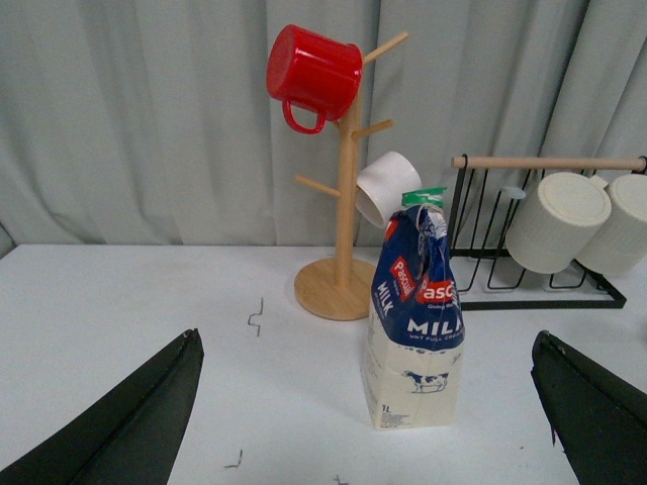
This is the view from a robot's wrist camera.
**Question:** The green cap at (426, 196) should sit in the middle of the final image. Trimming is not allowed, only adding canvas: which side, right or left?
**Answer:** right

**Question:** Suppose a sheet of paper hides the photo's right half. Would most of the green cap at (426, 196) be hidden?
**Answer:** yes

